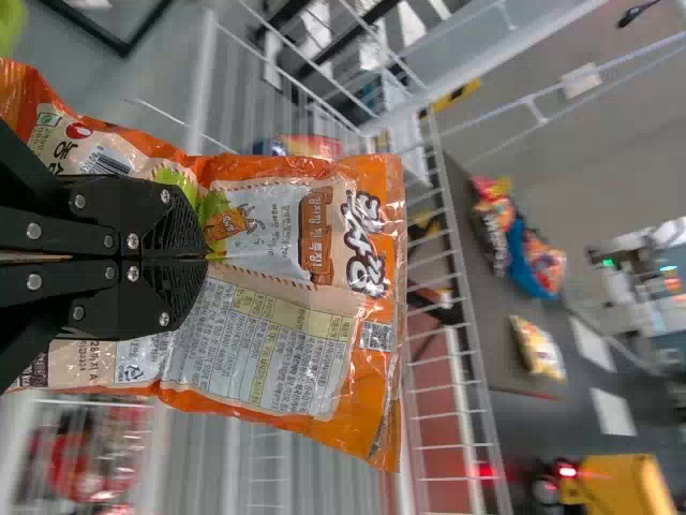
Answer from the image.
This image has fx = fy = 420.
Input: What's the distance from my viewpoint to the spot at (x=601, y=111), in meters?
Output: Roughly 1.51 metres from the viewpoint.
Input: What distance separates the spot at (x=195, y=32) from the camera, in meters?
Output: I'd say 1.77 metres.
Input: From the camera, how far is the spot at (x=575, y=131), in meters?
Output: I'd estimate 1.57 metres.
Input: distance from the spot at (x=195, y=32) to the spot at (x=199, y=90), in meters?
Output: Around 1.69 metres, point to point.
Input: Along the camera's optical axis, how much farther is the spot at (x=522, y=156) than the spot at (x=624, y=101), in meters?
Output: 0.23 metres farther.
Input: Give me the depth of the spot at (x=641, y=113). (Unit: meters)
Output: Roughly 1.46 metres.
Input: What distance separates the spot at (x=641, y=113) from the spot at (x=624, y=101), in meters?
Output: About 0.07 metres.
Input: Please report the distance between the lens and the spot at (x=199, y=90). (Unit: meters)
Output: It's roughly 0.36 metres from the lens.
